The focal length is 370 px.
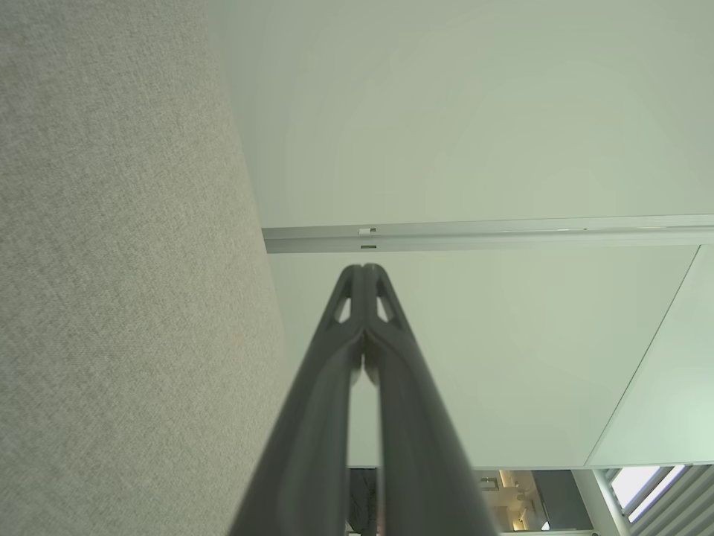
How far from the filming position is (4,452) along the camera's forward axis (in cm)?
13.8

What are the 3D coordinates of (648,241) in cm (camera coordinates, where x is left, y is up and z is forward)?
(-61.6, 5.6, 75.8)

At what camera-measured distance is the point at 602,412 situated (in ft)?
3.581

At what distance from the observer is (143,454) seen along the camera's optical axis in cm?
21.8

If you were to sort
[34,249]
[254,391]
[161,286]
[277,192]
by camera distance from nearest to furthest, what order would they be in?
1. [34,249]
2. [161,286]
3. [254,391]
4. [277,192]

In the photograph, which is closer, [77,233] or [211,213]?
[77,233]

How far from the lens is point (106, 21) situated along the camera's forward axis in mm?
189

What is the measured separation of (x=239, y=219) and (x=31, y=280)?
23.4 cm

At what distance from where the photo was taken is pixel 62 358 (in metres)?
0.164

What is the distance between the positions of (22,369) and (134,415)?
0.256ft

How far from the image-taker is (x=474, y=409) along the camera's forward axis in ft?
3.681

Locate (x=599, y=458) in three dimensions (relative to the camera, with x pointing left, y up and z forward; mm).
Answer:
(-812, -638, 1214)

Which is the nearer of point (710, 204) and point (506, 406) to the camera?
point (710, 204)

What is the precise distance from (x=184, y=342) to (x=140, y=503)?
10.0cm

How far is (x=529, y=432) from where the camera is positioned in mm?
1166

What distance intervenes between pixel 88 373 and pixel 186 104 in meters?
0.201

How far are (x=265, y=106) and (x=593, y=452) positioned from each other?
1.420 metres

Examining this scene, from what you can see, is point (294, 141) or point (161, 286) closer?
point (161, 286)

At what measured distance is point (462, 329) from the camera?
3.100 ft

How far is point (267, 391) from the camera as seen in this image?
44.1 centimetres

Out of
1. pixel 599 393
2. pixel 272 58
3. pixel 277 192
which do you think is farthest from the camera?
pixel 599 393

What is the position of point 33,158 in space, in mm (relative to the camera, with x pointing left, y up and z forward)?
(139, 47, 148)

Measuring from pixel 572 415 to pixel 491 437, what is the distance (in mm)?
253
